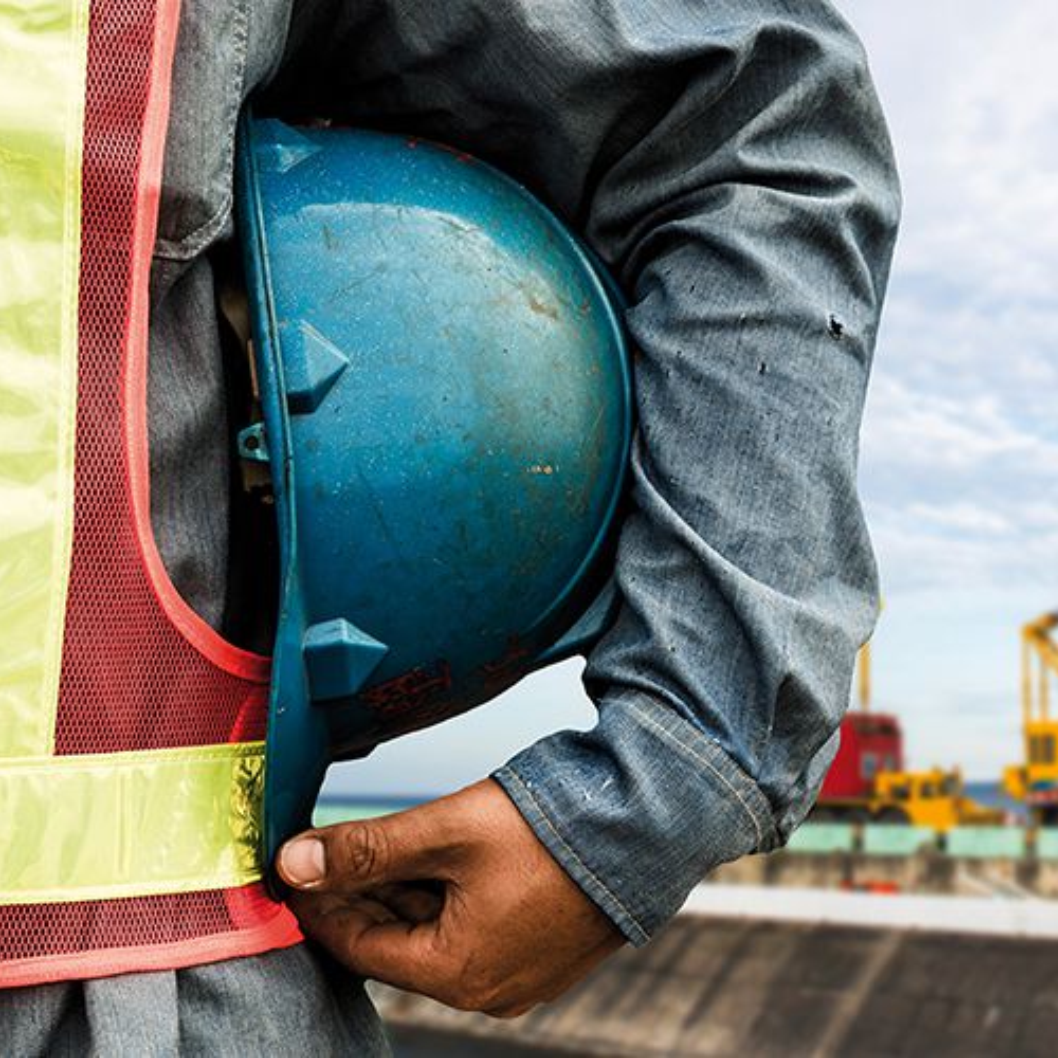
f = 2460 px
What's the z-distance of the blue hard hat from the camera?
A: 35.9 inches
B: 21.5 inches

A

